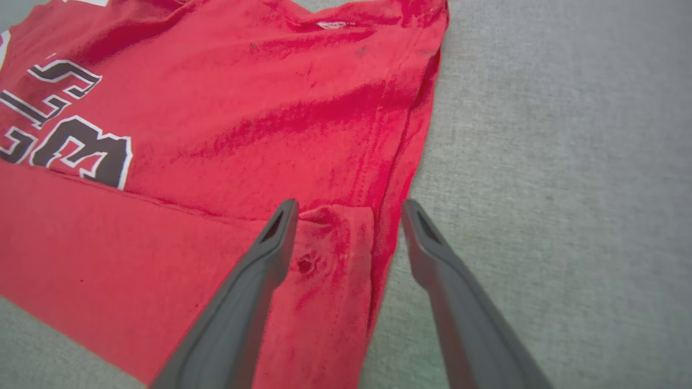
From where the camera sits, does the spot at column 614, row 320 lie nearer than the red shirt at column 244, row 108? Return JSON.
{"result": true}
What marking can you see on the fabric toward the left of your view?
It has bold black lettering outlined in white.
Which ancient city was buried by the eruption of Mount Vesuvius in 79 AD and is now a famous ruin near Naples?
Pompeii was buried by that eruption.
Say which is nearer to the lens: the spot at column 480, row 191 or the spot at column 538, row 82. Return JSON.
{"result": "spot at column 480, row 191"}
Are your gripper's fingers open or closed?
My gripper's fingers are open, with a gap between them.
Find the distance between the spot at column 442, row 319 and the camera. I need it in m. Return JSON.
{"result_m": 0.070}
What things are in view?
A red shirt, a grey surface and two gripper fingers.
